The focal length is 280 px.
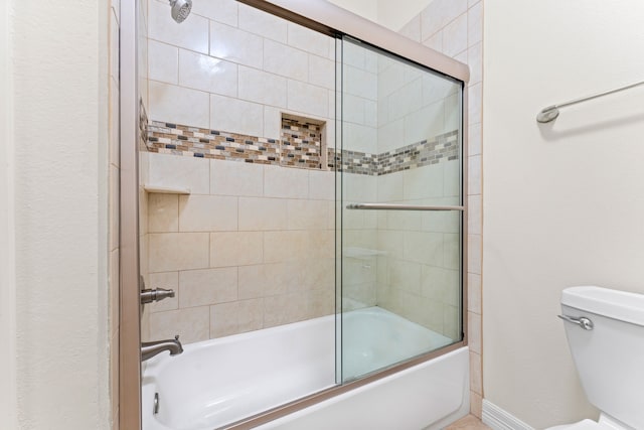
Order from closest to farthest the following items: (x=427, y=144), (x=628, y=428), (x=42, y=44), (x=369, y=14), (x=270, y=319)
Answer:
1. (x=42, y=44)
2. (x=628, y=428)
3. (x=427, y=144)
4. (x=270, y=319)
5. (x=369, y=14)

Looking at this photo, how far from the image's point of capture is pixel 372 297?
1.32 meters

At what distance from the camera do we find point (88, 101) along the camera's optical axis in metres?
0.55

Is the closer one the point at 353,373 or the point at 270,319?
the point at 353,373

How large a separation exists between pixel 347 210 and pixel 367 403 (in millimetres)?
781

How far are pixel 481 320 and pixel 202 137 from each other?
5.73 feet

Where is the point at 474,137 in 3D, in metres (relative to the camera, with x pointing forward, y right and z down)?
(1.45, 0.78, -0.40)

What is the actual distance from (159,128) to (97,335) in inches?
46.0

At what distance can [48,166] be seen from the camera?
52 cm

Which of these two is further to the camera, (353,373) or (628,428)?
(353,373)

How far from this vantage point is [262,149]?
1.72 m

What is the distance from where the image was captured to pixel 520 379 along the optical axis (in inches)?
48.7

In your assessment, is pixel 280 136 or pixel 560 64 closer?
pixel 560 64

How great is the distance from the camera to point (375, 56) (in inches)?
48.9

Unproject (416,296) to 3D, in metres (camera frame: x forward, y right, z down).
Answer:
(1.48, 0.50, 0.43)

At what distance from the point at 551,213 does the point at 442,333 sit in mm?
773

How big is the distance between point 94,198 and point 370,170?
38.2 inches

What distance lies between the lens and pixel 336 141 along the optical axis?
1.16m

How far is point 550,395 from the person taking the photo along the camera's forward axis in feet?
3.70

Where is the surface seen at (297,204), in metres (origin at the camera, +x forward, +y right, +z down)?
(1.83, -0.16, -0.07)

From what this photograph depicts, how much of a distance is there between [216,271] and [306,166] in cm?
87

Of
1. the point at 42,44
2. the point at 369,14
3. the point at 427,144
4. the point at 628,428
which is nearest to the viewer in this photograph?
the point at 42,44

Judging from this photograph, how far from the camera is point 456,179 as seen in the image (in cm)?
149
